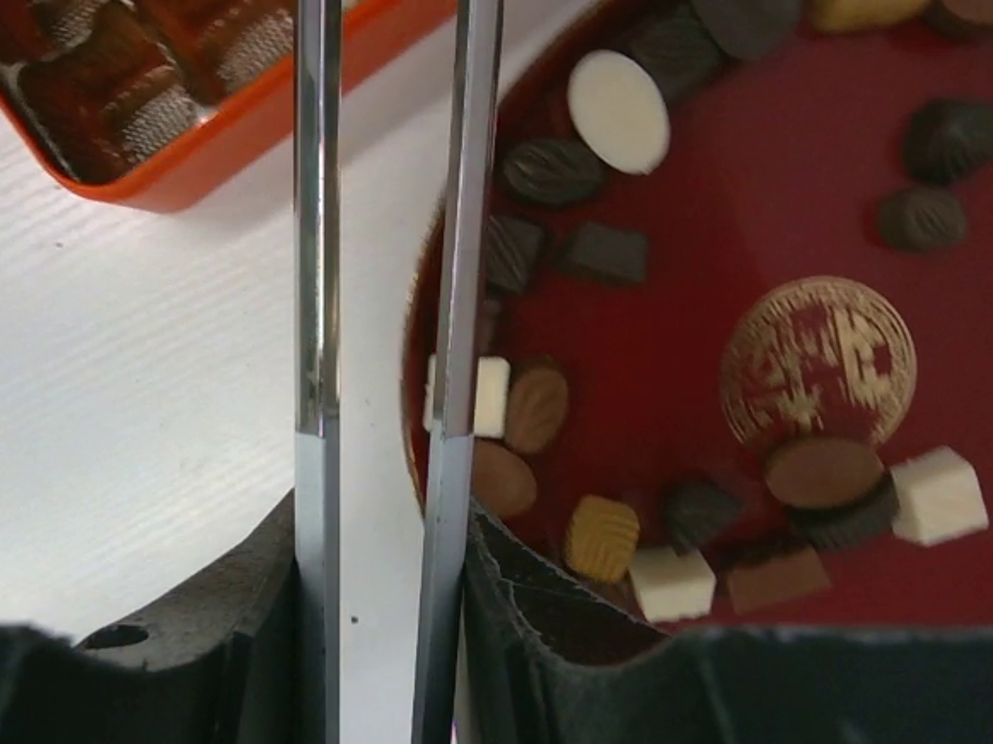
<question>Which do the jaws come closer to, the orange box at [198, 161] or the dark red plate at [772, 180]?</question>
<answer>orange box</answer>
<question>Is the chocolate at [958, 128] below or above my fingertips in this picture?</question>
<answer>above</answer>
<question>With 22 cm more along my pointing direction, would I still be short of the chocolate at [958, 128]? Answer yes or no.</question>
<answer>no</answer>
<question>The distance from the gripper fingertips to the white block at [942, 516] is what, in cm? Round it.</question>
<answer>23</answer>
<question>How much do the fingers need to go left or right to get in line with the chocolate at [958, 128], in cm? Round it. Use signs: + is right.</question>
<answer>+18</answer>
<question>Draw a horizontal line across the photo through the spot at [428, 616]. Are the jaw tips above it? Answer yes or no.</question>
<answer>yes</answer>
